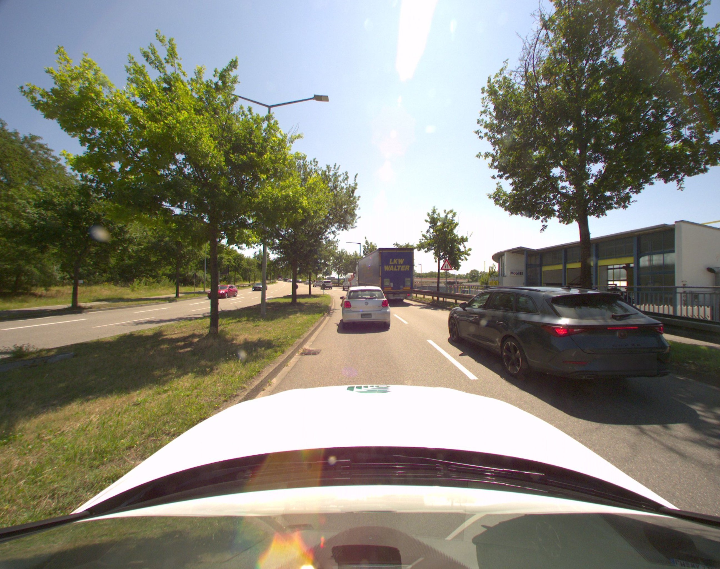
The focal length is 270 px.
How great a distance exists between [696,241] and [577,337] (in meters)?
23.2

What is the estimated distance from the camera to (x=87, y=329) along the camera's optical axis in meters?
9.99

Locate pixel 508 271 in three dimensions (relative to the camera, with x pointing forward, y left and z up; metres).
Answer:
(30.94, -16.43, 1.34)

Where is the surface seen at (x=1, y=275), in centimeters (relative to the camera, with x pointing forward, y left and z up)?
(2060, 2778, 54)

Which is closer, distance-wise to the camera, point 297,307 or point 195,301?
point 297,307

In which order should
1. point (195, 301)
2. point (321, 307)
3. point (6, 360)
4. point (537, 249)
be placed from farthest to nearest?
point (537, 249), point (195, 301), point (321, 307), point (6, 360)

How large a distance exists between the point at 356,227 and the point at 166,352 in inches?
579

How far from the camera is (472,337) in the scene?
5766 millimetres

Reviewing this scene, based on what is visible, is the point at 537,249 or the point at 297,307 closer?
the point at 297,307

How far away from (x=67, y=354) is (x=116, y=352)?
733 millimetres

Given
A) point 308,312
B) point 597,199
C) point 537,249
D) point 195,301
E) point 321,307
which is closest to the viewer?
point 597,199

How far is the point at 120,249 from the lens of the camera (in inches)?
768

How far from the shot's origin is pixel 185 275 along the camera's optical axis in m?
46.9

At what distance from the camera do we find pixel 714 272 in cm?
1712

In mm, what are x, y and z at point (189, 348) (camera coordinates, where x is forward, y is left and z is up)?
(6203, 4041, -1486)

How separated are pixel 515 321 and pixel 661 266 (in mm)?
22424

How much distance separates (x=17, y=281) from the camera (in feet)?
75.4

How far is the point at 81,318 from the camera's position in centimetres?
1393

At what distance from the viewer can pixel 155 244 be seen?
25.5 meters

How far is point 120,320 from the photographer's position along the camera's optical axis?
12593mm

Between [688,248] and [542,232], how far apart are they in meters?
16.5

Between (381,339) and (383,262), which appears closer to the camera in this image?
(381,339)

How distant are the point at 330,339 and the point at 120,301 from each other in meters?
26.2
